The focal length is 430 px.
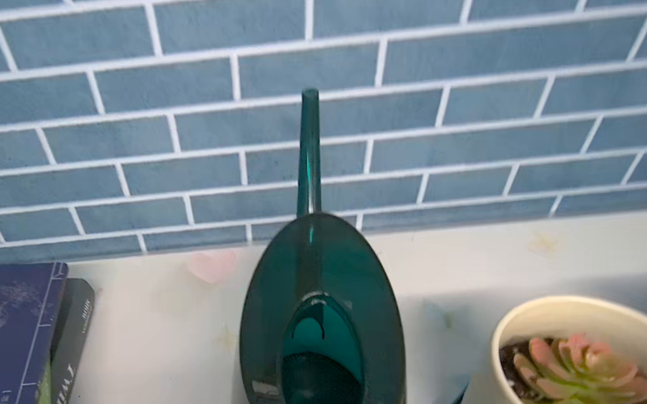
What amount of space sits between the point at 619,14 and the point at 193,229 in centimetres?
40.9

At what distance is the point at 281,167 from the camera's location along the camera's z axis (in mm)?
440

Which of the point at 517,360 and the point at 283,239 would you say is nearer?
the point at 283,239

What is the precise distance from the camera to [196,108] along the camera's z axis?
0.396 metres

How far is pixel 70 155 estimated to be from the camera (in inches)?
15.58

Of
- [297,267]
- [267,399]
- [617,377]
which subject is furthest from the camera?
[617,377]

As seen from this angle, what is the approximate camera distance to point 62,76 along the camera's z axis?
1.182 ft

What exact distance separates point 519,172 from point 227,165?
0.300 m

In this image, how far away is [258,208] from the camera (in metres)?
0.460

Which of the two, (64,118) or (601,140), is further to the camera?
(601,140)

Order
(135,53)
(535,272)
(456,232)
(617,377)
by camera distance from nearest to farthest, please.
(617,377) < (135,53) < (535,272) < (456,232)

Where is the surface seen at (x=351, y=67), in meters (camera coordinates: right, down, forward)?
(0.018, -0.100, 0.398)

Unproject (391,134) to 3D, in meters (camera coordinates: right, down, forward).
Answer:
(0.057, -0.053, 0.429)

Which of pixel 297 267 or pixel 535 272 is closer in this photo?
pixel 297 267

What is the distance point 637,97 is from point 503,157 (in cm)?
12.0

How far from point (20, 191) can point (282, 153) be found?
271 mm

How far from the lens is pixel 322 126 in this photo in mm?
409

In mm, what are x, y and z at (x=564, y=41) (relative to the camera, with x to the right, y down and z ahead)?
(190, -115, 425)

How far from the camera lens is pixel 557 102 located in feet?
1.504

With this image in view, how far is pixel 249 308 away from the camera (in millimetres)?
187

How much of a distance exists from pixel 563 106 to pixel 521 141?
40 mm

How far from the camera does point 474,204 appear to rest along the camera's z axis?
19.91 inches

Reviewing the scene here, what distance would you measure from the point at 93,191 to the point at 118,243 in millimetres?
65
